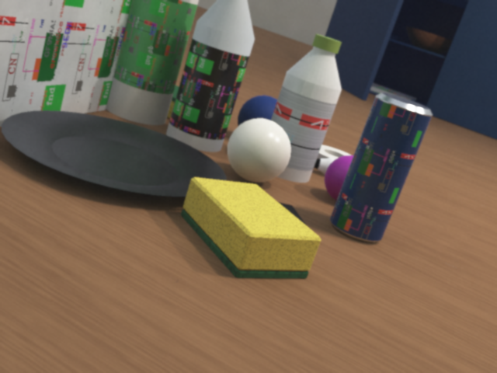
what depth is the plate near (109, 151) at
Reply in plain English.
Looks like 57.3cm.

what depth is the ball near (258, 150) at
Reply in plain English.
Looks like 59.9cm.

what depth is the bottle near (308, 106) at
Reply in plain English.
Looks like 66.0cm.

what depth is the point at (238, 264) at
Reply in plain English.
Looks like 41.0cm.

what depth is the point at (300, 36) at
Reply in plain English.
Looks like 380.2cm.

what depth is the can near (380, 167) at
Reply in plain English.
Looks like 53.7cm.

Of the two, the point at (482, 167) and the point at (231, 19), which is closest to the camera? Reply in plain English.
Should be the point at (231, 19).

